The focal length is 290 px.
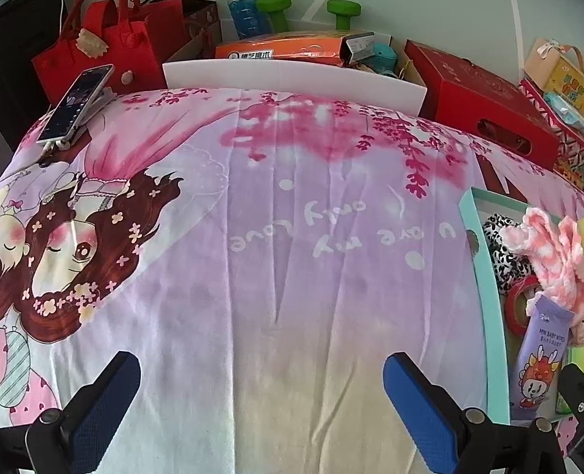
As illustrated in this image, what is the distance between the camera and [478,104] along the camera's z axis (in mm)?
397

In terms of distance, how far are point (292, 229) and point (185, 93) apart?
0.29m

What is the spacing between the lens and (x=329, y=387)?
6.71 inches

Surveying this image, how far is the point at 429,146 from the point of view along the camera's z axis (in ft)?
1.08

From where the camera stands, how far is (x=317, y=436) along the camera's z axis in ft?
0.50

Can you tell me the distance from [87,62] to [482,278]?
0.65 metres

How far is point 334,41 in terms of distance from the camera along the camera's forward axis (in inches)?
13.28

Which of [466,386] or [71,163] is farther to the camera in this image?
[71,163]

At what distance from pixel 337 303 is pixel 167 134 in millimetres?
266

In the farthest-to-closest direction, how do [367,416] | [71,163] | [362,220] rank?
[71,163], [362,220], [367,416]

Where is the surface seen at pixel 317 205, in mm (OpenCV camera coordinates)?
(22, -28, 258)

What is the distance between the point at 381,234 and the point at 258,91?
27.4 cm

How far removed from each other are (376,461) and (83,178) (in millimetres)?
385

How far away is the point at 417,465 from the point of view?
0.459 feet

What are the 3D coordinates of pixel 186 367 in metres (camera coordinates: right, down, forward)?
(-0.069, 0.086, 0.169)

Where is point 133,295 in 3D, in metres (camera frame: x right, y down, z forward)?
(-0.121, 0.043, 0.194)

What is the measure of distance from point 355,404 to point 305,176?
20.3cm

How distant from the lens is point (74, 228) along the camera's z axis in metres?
0.22

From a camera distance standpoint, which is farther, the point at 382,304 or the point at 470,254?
the point at 470,254

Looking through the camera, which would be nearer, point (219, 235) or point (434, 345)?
point (434, 345)

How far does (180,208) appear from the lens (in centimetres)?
24.3

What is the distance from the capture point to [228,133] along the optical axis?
0.31 meters

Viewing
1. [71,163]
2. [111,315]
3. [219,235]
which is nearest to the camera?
[111,315]
